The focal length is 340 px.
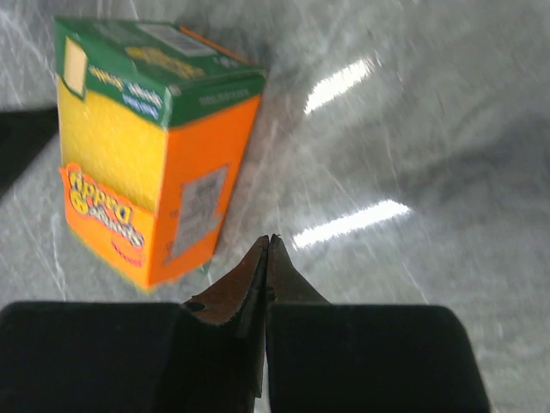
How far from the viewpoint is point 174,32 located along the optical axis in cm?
16.8

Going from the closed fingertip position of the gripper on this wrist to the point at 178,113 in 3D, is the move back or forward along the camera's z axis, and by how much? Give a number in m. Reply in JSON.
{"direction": "back", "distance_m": 0.019}

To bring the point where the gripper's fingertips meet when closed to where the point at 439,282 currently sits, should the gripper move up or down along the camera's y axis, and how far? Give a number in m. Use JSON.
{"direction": "down", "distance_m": 0.021}

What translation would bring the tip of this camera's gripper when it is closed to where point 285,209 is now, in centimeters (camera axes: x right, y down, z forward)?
(0.8, -1.6, 5.2)

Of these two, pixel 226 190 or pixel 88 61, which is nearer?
pixel 88 61

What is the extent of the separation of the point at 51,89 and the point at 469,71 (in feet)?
0.98

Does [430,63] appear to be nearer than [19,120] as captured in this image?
Yes

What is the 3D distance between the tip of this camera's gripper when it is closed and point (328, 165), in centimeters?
5.6

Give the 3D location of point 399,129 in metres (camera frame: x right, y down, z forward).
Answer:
(0.053, -0.034, 0.152)

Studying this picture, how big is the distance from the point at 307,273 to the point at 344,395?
0.18 m

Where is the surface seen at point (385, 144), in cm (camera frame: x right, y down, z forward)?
(4.9, -2.8, 15.8)

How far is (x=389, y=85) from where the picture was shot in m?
0.15

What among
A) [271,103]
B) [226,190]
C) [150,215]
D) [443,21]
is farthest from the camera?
[226,190]

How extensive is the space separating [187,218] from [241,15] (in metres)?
0.11

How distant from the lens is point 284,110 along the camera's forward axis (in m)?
0.18

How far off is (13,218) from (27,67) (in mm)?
230

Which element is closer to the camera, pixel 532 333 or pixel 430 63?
pixel 430 63

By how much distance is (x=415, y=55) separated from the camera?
138mm

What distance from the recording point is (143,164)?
14.6cm

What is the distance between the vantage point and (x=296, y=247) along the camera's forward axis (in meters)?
0.21

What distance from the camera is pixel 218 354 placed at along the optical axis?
5.0cm

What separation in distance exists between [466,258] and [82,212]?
20.2 cm

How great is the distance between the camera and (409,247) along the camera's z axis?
6.75 inches

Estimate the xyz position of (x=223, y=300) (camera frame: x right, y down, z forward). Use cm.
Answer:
(-1.4, 2.3, 8.0)

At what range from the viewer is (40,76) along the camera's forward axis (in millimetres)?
273

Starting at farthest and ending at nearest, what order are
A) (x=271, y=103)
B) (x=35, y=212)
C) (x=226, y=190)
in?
1. (x=35, y=212)
2. (x=226, y=190)
3. (x=271, y=103)
